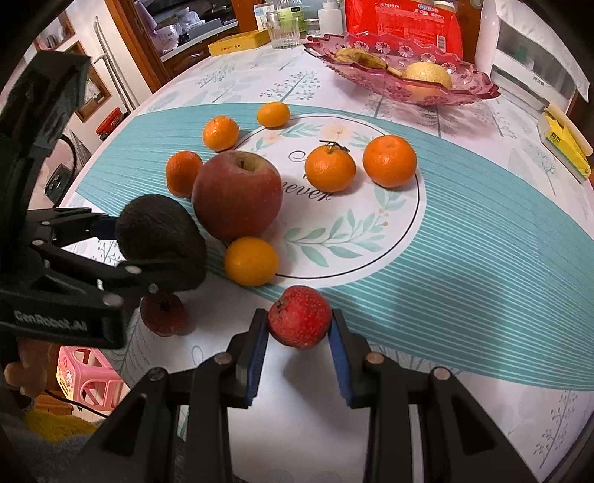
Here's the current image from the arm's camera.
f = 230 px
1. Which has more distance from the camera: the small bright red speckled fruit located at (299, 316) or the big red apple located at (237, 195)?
the big red apple
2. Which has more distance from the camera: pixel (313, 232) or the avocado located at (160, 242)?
pixel (313, 232)
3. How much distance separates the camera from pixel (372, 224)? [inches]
6.5in
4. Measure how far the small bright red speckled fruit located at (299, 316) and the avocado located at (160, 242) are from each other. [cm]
8.8cm
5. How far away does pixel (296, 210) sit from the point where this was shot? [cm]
17.9cm
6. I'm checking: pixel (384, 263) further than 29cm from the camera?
no
